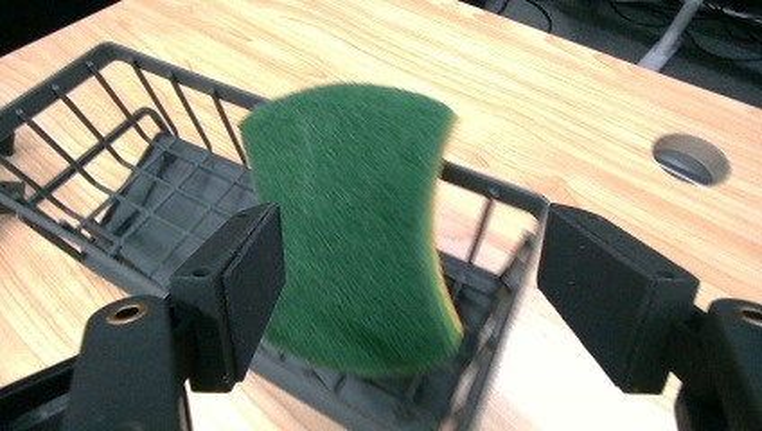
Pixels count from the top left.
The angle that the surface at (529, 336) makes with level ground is 0 degrees.
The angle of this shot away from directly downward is 34 degrees.
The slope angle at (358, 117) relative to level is 37 degrees.
